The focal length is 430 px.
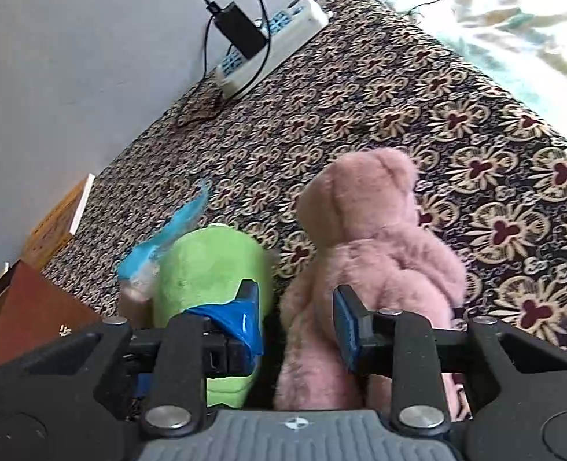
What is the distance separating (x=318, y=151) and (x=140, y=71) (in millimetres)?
483

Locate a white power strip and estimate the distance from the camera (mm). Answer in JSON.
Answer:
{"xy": [270, 40], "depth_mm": 496}

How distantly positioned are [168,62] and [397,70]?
477 mm

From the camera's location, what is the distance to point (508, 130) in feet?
0.774

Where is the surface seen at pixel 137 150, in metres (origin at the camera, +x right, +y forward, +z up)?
(-0.255, 0.713, 0.136)

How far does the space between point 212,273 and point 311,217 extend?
6.5 cm

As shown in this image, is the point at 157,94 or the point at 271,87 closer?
the point at 271,87

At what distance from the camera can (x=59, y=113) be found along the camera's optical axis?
0.707 meters

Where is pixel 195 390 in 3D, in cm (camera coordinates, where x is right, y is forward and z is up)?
(-1.5, 6.7, -2.7)

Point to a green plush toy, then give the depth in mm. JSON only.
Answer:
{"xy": [212, 272], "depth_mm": 242}

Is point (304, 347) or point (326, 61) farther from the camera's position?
point (326, 61)

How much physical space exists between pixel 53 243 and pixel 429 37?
2.233 ft

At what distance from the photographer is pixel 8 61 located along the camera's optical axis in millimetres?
622

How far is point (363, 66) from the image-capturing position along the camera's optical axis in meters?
0.392

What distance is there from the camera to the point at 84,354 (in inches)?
3.26

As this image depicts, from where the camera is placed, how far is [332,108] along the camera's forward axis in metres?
0.381

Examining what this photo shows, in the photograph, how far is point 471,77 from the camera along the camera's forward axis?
0.930 feet

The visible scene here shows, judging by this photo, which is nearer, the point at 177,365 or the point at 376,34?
the point at 177,365

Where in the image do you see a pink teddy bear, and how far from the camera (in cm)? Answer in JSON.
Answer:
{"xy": [373, 227], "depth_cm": 20.7}

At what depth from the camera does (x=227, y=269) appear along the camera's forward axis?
245 mm
